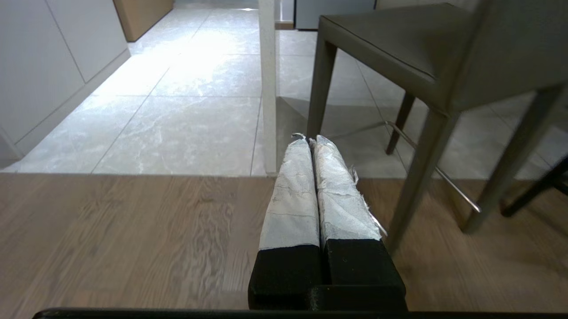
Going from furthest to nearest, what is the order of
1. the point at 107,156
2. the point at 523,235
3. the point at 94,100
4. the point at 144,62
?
the point at 144,62, the point at 94,100, the point at 107,156, the point at 523,235

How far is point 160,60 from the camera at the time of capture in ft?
6.196

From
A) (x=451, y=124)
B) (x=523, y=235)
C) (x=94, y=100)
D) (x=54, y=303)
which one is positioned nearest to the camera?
(x=451, y=124)

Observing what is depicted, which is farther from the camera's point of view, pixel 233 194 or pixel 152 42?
pixel 152 42

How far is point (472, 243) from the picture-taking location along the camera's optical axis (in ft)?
2.945

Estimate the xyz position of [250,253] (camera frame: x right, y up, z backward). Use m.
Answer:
(-0.100, -0.266, -0.859)

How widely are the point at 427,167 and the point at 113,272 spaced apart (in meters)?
0.855

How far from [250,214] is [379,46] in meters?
0.640

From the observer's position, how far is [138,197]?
1.009 metres

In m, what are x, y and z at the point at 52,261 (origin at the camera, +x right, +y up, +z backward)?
(-0.677, -0.284, -0.835)

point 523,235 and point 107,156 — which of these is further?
point 107,156

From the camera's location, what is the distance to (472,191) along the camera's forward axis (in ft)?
3.490

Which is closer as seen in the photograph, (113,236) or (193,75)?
(113,236)

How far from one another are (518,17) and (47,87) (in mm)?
1633

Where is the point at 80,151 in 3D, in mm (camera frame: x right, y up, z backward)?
(-845, 51, -1189)

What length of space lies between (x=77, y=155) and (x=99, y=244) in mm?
495

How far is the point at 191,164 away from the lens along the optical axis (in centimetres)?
113.8

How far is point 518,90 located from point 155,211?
3.291 ft

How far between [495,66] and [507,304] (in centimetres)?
68.9

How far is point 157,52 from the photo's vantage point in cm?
200.3

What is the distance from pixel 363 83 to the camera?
5.489 ft

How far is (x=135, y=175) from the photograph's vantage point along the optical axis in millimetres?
1091

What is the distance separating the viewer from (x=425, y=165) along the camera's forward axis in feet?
1.765
